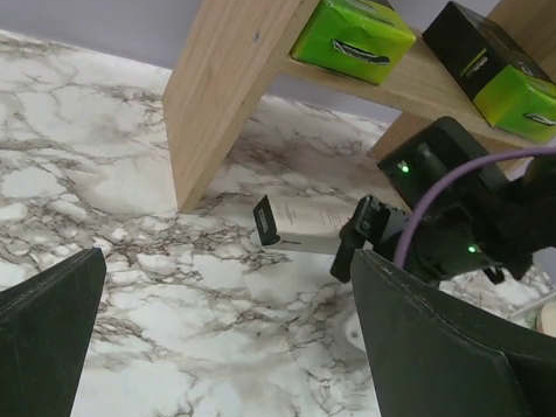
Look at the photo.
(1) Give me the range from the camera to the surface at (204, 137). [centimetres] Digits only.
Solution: 46.7
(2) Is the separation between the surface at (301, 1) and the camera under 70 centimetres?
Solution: yes
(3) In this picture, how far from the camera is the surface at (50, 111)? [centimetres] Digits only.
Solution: 50.2
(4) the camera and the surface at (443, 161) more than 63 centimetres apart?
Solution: no
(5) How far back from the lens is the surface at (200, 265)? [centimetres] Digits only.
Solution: 47.4
